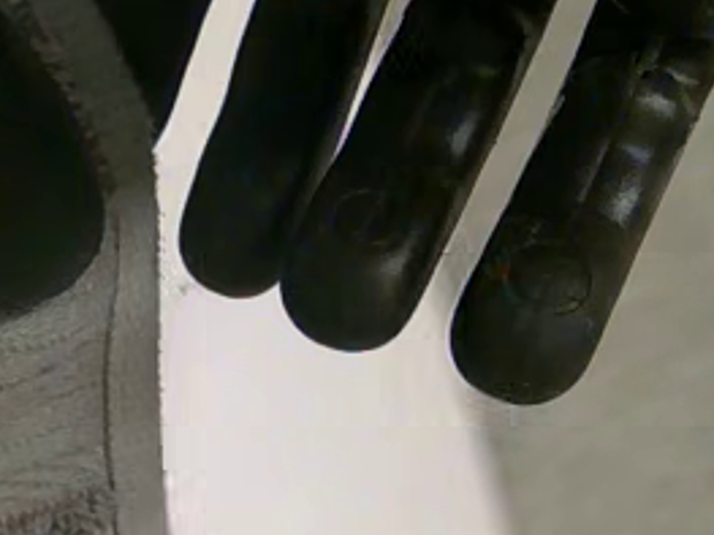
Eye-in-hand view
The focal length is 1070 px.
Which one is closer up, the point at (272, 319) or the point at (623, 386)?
the point at (272, 319)
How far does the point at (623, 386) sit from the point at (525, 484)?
3.1 inches
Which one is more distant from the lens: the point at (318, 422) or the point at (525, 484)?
the point at (525, 484)
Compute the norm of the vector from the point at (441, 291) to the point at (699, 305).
5.3 inches
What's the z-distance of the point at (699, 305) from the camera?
23.0 inches
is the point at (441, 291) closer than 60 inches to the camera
yep
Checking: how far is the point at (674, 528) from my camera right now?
23.2 inches
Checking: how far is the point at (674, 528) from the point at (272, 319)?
10.5 inches
